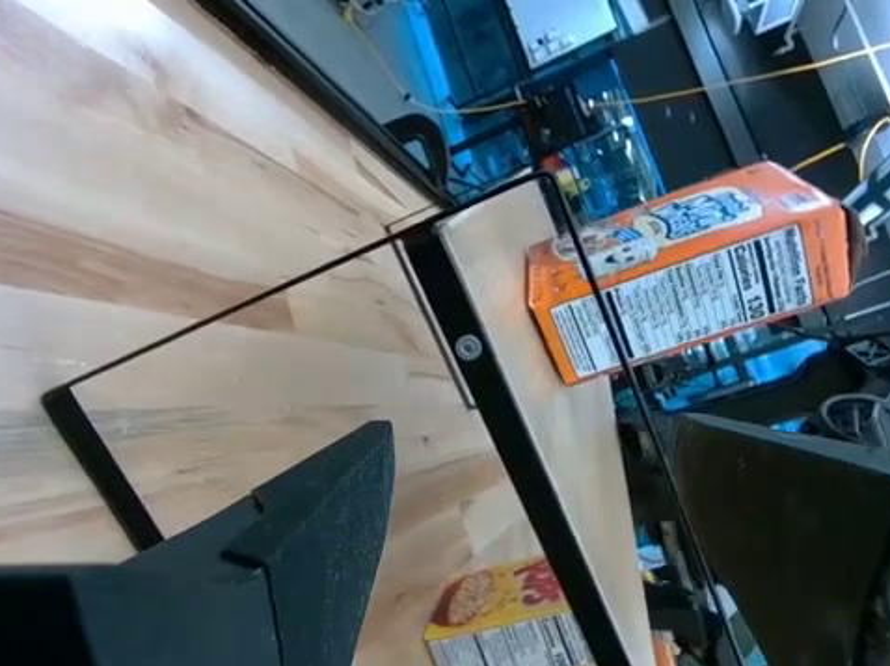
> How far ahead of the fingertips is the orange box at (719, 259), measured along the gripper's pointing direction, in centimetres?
Approximately 11.9 cm.
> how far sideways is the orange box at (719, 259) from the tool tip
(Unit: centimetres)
It's 7.9 cm to the right.
